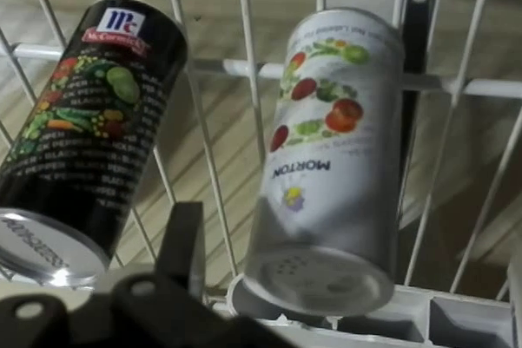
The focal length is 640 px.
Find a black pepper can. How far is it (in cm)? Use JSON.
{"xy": [81, 134], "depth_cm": 18.5}
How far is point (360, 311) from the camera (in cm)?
18.0
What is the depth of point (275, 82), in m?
0.250
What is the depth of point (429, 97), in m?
0.249
